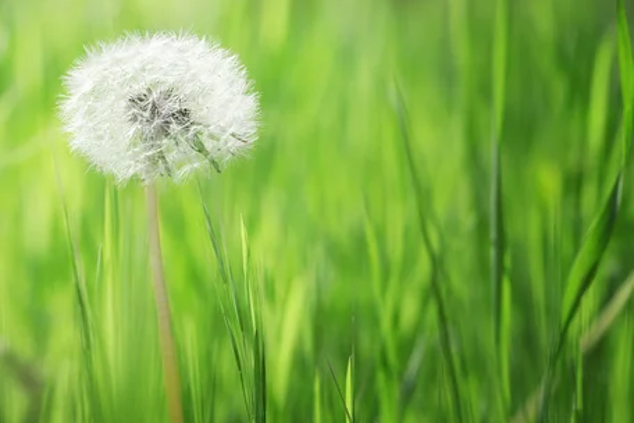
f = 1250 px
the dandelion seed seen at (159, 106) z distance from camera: 28.5 cm
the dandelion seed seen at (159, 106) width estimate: 4.5 cm
